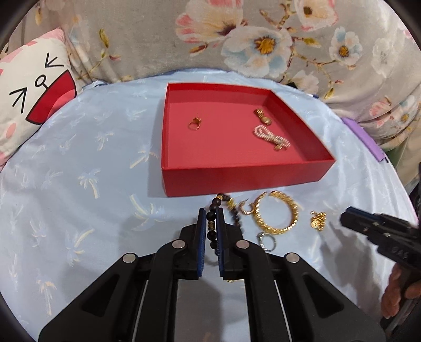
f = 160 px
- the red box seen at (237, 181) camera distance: 17.6cm
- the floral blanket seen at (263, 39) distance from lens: 33.8cm
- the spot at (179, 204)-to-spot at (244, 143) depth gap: 8.7cm
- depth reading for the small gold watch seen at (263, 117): 31.7cm
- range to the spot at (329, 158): 20.2cm
